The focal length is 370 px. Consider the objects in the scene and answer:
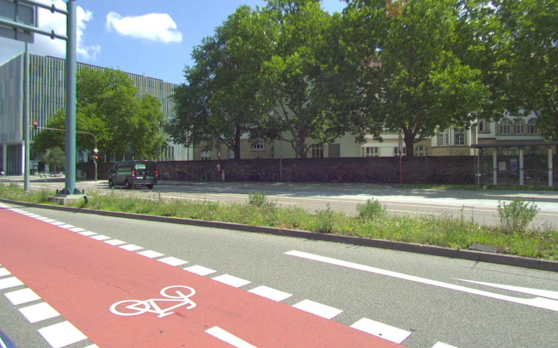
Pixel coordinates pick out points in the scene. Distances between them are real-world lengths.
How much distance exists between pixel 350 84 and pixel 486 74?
9877 millimetres

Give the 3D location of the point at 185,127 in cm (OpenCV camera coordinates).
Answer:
(-956, -466, 3809)

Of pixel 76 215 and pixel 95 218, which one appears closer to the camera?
pixel 95 218

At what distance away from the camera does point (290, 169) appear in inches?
1374

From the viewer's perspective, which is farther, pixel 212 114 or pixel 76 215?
pixel 212 114

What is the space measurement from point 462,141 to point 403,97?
33.7 meters

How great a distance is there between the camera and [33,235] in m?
8.06

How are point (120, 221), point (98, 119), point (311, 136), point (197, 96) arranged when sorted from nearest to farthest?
1. point (120, 221)
2. point (197, 96)
3. point (311, 136)
4. point (98, 119)

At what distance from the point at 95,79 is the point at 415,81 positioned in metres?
44.2

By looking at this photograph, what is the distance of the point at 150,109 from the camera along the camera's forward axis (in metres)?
56.1

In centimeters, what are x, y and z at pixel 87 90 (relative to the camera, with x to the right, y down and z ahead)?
(-2857, -1217, 5572)

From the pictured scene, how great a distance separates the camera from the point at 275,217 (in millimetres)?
8469

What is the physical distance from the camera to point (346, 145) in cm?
4396

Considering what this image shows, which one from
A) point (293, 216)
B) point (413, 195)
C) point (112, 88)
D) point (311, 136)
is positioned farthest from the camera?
point (112, 88)

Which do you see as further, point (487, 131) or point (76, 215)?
point (487, 131)

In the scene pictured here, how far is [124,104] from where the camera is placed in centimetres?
4957

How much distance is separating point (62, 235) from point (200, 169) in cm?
3330

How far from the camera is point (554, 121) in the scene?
27805 mm

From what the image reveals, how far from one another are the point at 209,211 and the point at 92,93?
5205 cm

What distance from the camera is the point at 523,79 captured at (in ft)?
70.9

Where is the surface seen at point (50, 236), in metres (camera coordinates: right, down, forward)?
(-4.77, 1.27, 7.94)

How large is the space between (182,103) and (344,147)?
19493 millimetres

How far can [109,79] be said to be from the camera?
2096 inches
